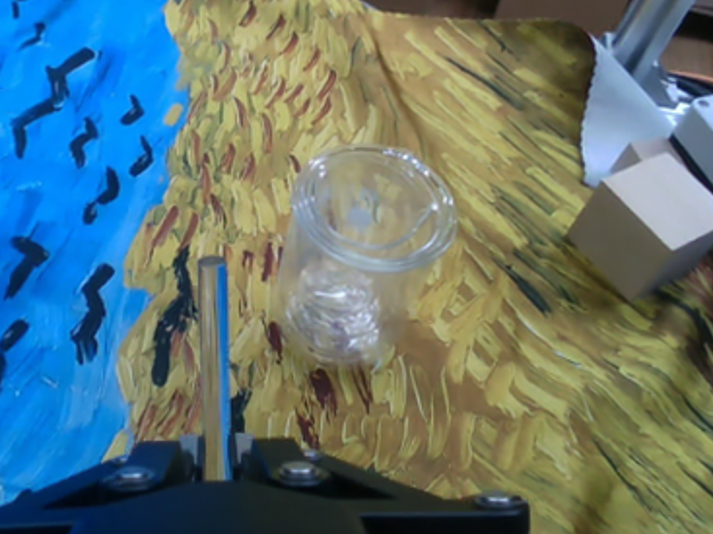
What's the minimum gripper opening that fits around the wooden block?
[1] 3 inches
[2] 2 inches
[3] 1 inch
1
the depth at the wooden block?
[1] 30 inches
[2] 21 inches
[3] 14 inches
2
